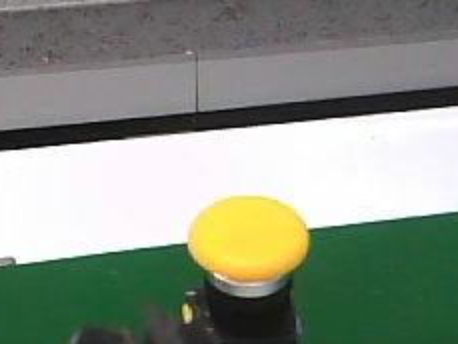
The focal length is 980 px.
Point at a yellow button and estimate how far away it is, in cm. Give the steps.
Pixel: (247, 239)
Opposite edges: (189, 239), (309, 239)
Size in pixels = 309 − 189 = 120 px
True size ≈ 3.9 cm
Distance from the camera = focal length × true size / size in pixels = 980 × 3.9 / 120 = 31.9 cm
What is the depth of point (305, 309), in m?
0.385
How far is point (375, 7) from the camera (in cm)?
57.4
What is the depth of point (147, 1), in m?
0.557
